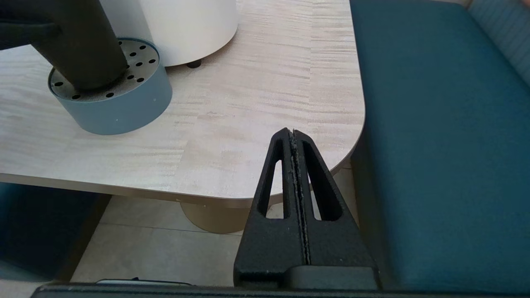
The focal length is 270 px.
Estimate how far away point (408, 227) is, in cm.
55.3
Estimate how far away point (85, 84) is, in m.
0.270
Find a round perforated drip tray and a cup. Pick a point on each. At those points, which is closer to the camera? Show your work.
Round perforated drip tray: at (124, 104), depth ≈ 28.1 cm
Cup: at (79, 49), depth ≈ 24.1 cm
Depths: 24.1 < 28.1
Answer: cup
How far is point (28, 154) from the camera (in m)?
0.290
